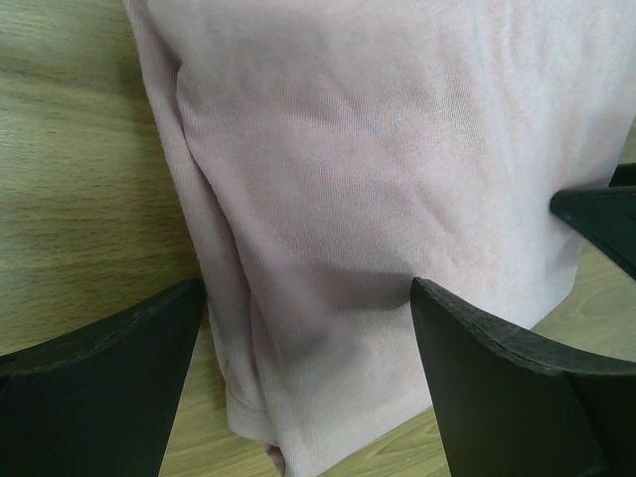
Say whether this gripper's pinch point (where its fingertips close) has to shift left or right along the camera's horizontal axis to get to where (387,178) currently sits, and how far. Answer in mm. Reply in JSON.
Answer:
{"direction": "right", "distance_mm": 29}

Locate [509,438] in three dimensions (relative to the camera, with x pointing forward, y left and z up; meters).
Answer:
(0.075, -0.037, -0.038)

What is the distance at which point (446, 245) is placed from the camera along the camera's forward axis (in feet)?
0.535

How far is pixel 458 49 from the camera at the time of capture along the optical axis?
140 millimetres

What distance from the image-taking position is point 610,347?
0.392 m

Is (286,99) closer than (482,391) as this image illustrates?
No

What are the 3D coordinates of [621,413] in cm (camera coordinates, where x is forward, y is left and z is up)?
(5.0, -3.9, -2.2)

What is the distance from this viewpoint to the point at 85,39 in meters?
0.112

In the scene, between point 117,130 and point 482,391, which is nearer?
point 482,391

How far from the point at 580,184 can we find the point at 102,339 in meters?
0.240

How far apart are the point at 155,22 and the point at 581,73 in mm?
191

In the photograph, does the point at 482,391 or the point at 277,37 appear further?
the point at 277,37

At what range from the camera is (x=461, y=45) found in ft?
0.458

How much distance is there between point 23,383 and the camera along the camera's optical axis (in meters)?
0.062

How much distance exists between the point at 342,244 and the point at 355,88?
52mm

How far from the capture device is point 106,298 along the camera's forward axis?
0.447 ft

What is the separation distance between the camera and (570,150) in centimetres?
20.1

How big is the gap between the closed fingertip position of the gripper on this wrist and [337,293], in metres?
0.015

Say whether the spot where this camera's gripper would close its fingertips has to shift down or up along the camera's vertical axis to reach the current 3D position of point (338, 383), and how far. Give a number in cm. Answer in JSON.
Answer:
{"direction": "down", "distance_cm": 3.8}

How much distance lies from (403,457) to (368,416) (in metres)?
0.129

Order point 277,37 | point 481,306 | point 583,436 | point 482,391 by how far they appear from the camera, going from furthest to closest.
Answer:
point 481,306 > point 277,37 > point 482,391 > point 583,436

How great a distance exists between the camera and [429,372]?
12.8cm

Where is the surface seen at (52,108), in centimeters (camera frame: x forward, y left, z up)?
(11.3, 7.9, 4.0)

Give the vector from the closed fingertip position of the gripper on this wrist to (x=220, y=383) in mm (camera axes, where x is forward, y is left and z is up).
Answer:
(21, 39, -45)

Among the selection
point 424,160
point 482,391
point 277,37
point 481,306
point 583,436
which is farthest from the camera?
point 481,306

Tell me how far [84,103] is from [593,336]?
42.9 centimetres

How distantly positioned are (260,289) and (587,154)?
0.635 ft
